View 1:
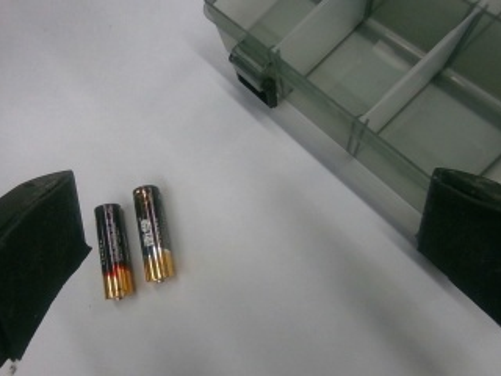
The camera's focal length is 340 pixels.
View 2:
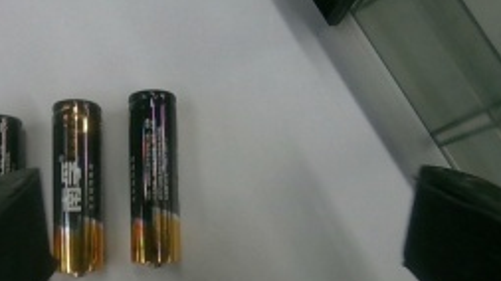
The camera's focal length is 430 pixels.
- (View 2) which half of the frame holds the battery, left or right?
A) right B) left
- B
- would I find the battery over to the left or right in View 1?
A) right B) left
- B
